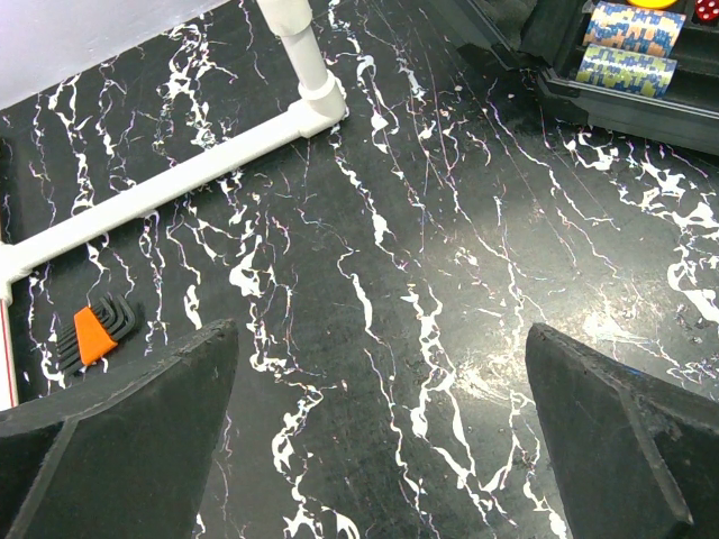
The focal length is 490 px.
How do the spot at pixel (415, 362) and the spot at pixel (351, 52) compare, which is closer to the camera?
a. the spot at pixel (351, 52) b. the spot at pixel (415, 362)
b

how far away is the spot at pixel (442, 44) from the camera in this shot
a. 18.5 inches b. 31.6 inches
a

Out of the spot at pixel (354, 91) and the spot at pixel (656, 182), which one is the farther away?
a. the spot at pixel (656, 182) b. the spot at pixel (354, 91)
b

Report the depth value at the spot at pixel (192, 164).
a. 34.8 inches b. 9.6 inches c. 18.3 inches d. 5.0 inches
c

What's the camera depth reading for the spot at pixel (302, 438)?
a. 7.1 inches b. 14.5 inches
b

What's the length of the vector from the spot at pixel (415, 362) to the spot at pixel (354, 91)?
a. 21.4 inches b. 10.7 inches
b

